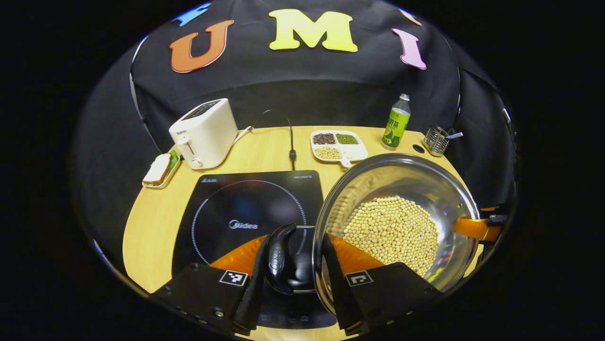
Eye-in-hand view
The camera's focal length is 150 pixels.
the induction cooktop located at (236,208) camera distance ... 22.8 centimetres.
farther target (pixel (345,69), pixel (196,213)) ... Pixel (345,69).
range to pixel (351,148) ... 40.1 centimetres.
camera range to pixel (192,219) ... 20.3 centimetres.
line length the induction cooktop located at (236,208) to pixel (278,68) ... 51.6 centimetres.
